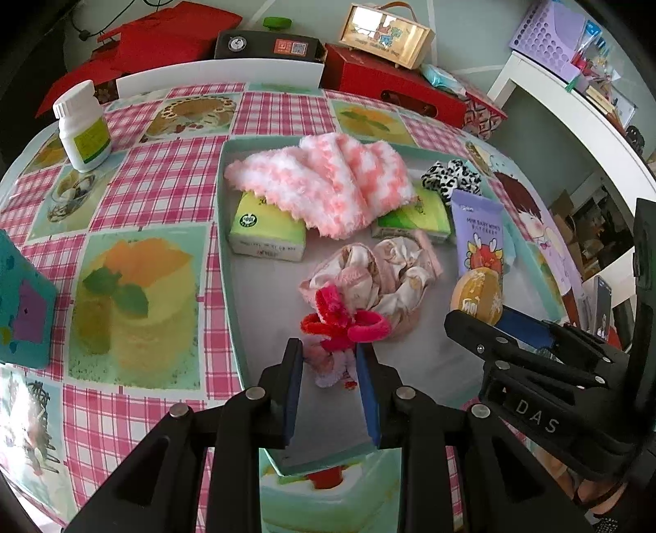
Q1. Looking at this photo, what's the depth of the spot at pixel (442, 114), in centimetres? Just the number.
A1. 44.2

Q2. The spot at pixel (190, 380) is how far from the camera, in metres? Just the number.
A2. 0.120

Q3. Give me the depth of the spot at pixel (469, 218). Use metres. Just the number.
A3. 0.169

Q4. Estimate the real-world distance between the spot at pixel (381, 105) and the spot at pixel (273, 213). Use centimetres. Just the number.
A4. 33.0

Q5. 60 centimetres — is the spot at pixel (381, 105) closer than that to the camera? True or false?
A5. True.

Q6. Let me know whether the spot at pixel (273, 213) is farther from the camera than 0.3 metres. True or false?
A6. False.

